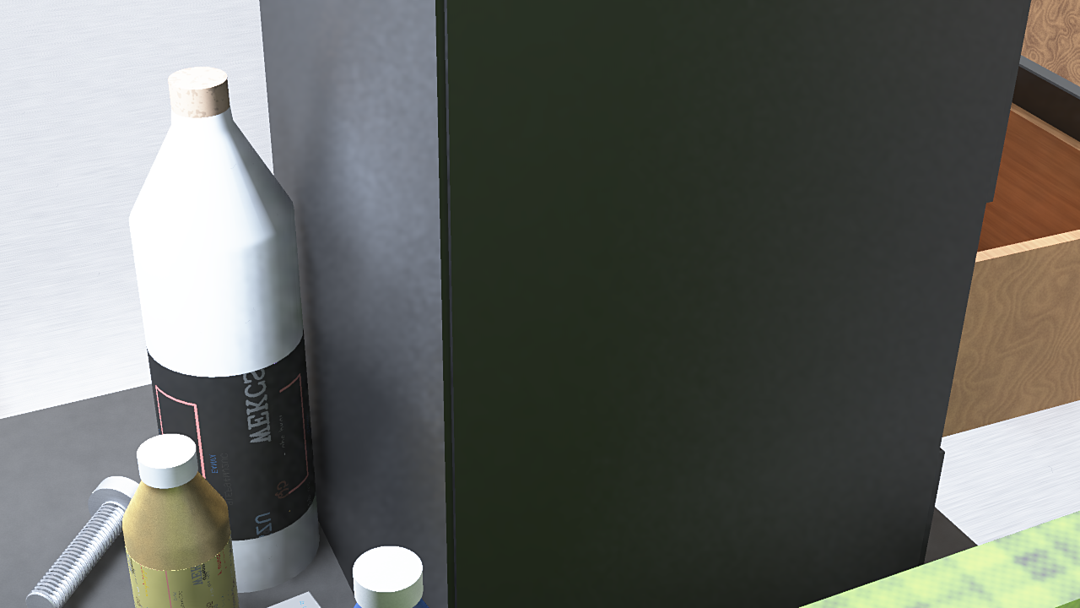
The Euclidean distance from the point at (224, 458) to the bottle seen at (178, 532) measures 74mm.
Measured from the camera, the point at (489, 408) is 655mm away.
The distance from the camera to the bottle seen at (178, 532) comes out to 786mm.
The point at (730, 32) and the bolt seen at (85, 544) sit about 517mm from each other.
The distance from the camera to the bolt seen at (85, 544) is 898mm.
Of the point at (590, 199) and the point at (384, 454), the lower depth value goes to the point at (590, 199).
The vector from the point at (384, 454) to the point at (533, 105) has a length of 244mm.
